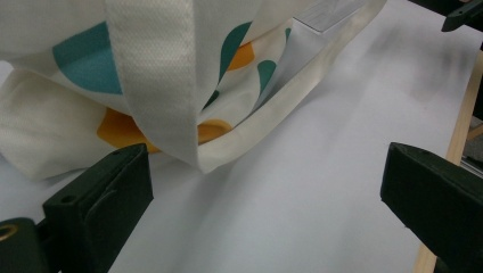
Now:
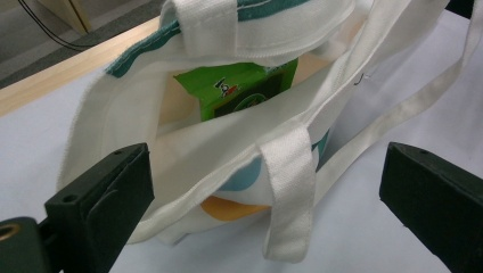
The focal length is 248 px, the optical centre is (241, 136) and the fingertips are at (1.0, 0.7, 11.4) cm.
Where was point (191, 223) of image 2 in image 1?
[74, 147]
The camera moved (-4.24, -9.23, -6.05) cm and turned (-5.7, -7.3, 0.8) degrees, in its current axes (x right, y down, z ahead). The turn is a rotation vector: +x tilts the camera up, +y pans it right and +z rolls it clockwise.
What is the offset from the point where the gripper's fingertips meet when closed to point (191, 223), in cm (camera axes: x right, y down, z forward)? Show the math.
In image 1: (74, 147)
Lens distortion: small
Without the rotation = (74, 147) rotated by (5.7, 7.3, -0.8) degrees = (116, 124)
Disparity in y = 124 - 223 = -99 px
Pixels from centre = 124 - 136 = -12 px
Depth = (focal length * move down - pixels from centre * move ahead) / disparity = (248 * (-9.23) - (-12) * (-6.05)) / (-99) = (-2289.04 - 72.6) / (-99) = -2361.64 / (-99) = 23.9 cm
Right of the camera = (x - centre x) * depth / focal length = (191 - 241) * 23.9 / 248 = -4.8 cm
Down from the camera = (y - centre y) * depth / focal length = (223 - 136) * 23.9 / 248 = 8.4 cm
From the fingertips = (right, down, depth) - fingertips = (-4.8, 8.4, 23.9) - (1.0, 0.7, 11.4) = (-5.8, 7.7, 12.5) cm
Between the fingers? no
